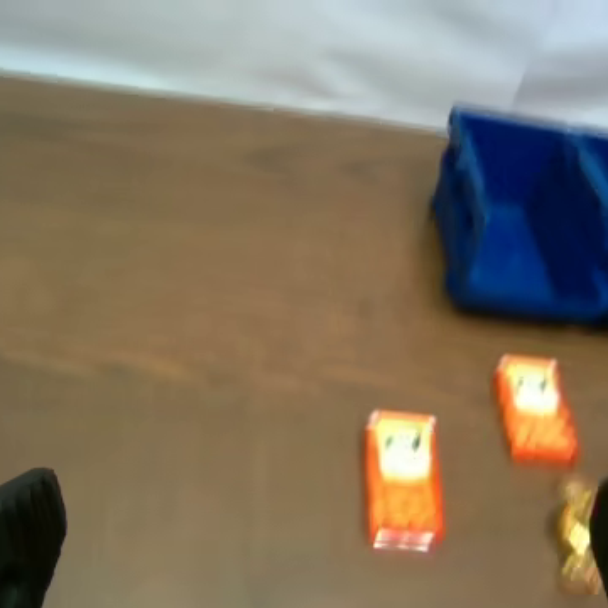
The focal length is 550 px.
In this image, would the orange pack at 401,433 be right or left of the gold-wrapped candy at 581,580?
Left
Judging by the image, which way, down or up, should the orange pack at 401,433 go to reach the gold-wrapped candy at 581,580?
Down
